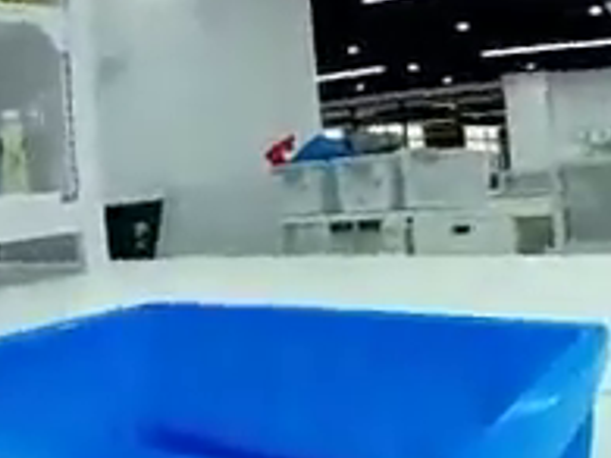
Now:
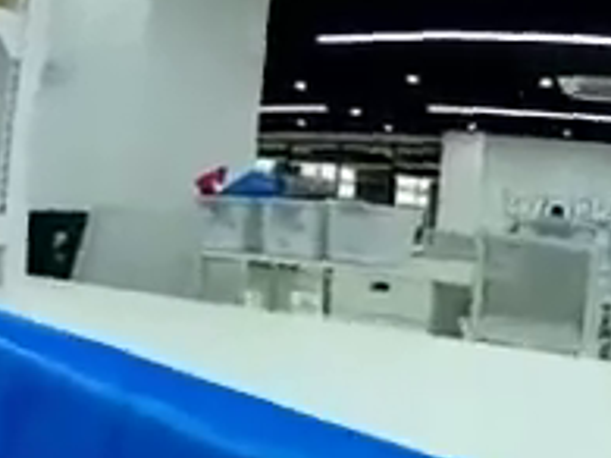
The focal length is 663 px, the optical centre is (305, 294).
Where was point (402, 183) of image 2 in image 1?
[471, 133]
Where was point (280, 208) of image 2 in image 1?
[353, 167]
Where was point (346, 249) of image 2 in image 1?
[423, 197]
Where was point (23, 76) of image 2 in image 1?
[75, 68]
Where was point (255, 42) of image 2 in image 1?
[300, 12]
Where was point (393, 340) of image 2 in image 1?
[478, 264]
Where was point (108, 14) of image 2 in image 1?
[150, 6]
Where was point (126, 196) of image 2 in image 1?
[199, 175]
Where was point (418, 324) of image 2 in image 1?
[503, 252]
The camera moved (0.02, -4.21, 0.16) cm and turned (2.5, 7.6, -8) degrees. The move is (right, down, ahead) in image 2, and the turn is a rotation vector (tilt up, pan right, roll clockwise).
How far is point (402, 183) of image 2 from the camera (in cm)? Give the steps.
Same point in image 1: (471, 133)
Lens distortion: too large to triangulate
Estimated depth ≈ 562.1 cm
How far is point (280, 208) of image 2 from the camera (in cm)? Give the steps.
Same point in image 1: (353, 167)
Lens distortion: small
Without the rotation = (353, 167) rotated by (-2.5, -7.6, 8) degrees = (280, 199)
Shift in y = 199 - 208 = -9 px, too small to triangulate
Estimated depth ≈ 272.9 cm
